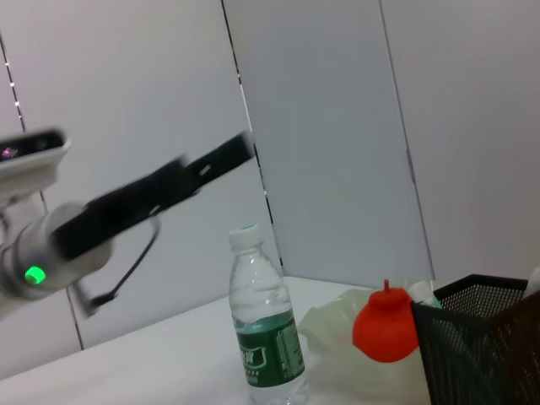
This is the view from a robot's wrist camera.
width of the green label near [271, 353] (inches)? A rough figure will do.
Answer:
2 inches.
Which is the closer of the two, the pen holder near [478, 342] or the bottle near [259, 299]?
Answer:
The pen holder.
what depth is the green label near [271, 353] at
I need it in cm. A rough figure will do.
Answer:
49 centimeters.
